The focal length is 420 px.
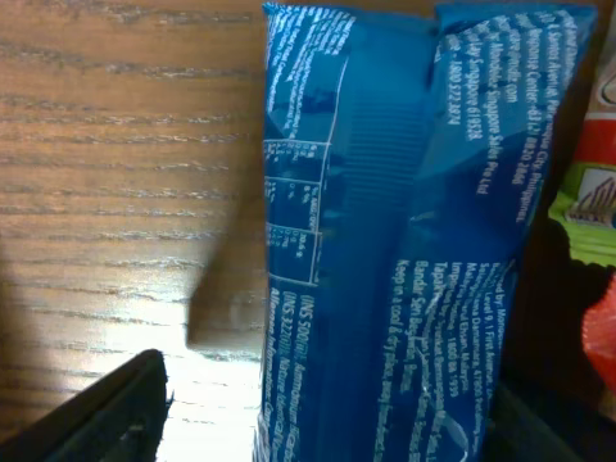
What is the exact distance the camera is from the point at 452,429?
7.0 centimetres

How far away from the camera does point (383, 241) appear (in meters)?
0.067

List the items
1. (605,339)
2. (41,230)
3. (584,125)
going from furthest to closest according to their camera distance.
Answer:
(41,230)
(584,125)
(605,339)

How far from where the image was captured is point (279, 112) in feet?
0.234

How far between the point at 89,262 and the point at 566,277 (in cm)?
11.8

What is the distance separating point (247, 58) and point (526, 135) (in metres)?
0.062

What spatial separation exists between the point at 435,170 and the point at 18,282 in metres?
0.108

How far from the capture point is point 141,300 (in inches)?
4.22

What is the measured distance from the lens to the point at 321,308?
70mm

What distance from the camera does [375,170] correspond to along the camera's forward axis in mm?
67

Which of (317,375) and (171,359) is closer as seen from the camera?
(317,375)

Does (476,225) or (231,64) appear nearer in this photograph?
(476,225)

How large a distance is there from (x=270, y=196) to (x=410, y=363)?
3.6 cm

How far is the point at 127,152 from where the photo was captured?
10.1 cm

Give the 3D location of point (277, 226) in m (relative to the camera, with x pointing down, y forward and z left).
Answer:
(-0.001, 0.072, 0.005)

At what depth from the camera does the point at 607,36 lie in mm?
86

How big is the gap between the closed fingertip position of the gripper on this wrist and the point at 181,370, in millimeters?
36

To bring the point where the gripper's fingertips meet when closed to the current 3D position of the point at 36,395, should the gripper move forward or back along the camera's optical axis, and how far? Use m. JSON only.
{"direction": "forward", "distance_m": 0.019}

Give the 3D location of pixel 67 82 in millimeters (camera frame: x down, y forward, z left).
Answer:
(-35, 98, 58)

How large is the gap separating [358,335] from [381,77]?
4.3 cm

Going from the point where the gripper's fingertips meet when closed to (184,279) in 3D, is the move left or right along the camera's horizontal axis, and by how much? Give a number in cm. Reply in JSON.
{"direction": "left", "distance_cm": 3.1}

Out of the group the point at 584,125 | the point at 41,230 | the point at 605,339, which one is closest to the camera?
the point at 605,339

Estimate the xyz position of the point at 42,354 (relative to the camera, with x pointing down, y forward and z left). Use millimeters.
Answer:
(34, 112, 72)

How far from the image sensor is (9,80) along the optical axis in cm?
9.9

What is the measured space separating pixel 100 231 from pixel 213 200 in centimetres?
3.0

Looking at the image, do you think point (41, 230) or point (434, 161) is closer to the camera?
point (434, 161)

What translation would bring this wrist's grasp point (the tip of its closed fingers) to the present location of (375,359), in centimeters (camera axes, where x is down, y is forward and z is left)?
(-1.3, -2.7, -1.1)
